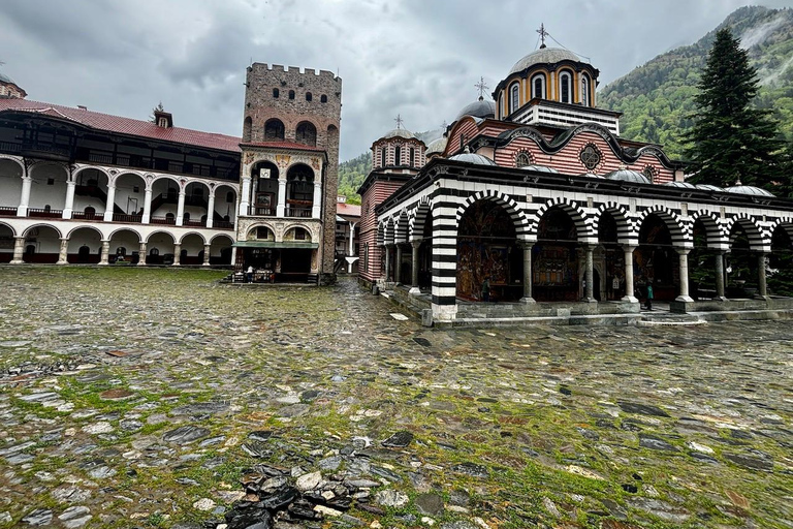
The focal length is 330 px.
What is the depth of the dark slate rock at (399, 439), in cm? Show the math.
Endpoints: (383, 441), (412, 440)
Real size ≈ 29.4 cm
Size in the image = √((412 - 383)² + (441 - 440)²) = 29 px
Distance = focal length · real size / size in the image = 330 · 29.4 / 29 = 334.6 cm
